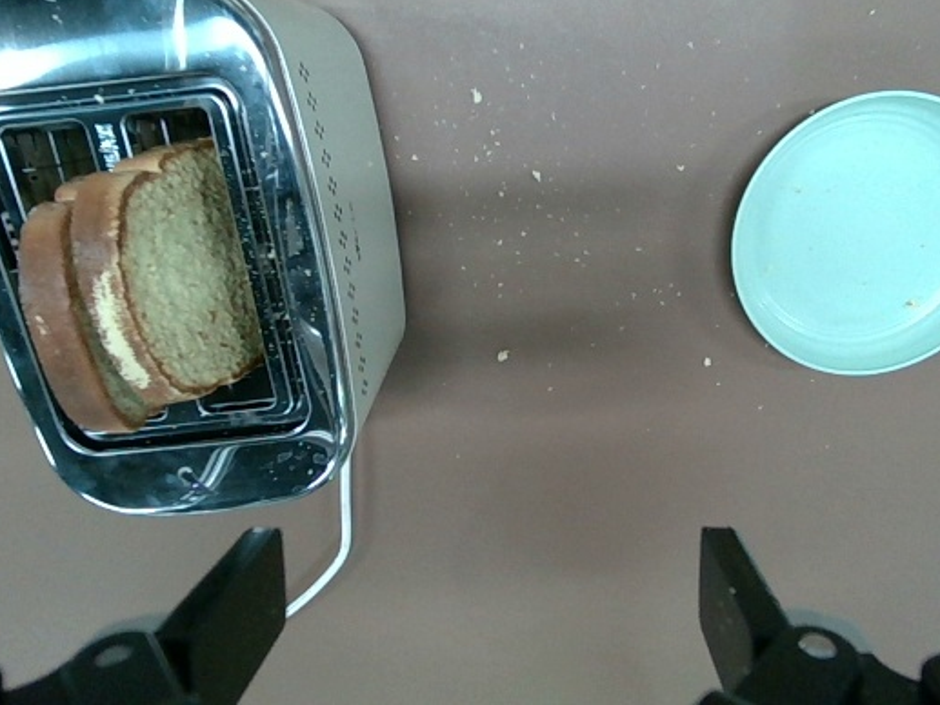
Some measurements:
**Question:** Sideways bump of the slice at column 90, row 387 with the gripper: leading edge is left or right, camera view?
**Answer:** Left

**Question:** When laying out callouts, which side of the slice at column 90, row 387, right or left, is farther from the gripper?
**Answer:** Left

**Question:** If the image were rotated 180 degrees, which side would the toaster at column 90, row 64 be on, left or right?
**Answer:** Right

